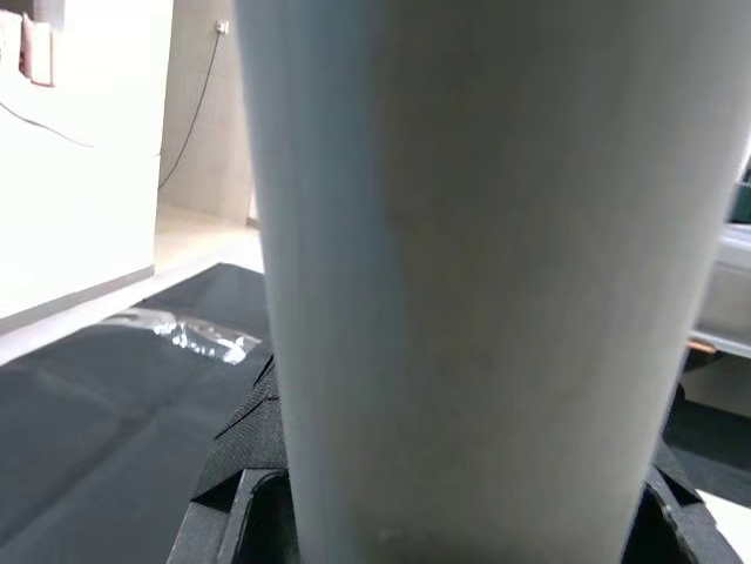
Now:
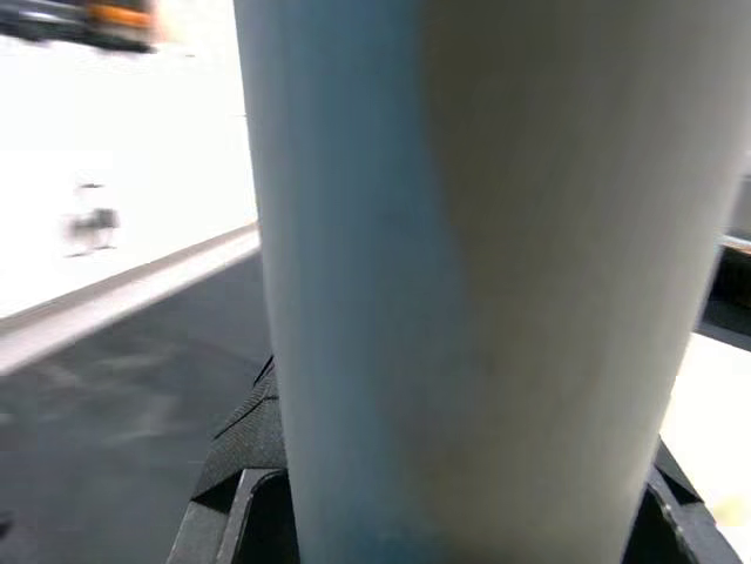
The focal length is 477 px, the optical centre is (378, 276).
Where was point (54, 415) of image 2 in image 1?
out of view
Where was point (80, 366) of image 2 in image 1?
out of view
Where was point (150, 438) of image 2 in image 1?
out of view
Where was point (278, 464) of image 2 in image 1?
on the gripper
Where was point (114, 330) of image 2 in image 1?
out of view
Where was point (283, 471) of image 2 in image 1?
on the gripper
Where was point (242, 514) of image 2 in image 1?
on the gripper
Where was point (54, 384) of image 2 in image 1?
out of view
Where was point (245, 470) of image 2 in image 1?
on the gripper
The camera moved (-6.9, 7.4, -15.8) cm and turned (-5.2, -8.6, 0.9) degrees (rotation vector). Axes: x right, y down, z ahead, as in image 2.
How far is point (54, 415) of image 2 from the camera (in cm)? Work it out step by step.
Same point in image 1: out of view, so can't triangulate
Estimated depth: about 33.3 cm
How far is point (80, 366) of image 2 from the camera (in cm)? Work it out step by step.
Same point in image 1: out of view, so can't triangulate
Estimated depth: about 38.1 cm
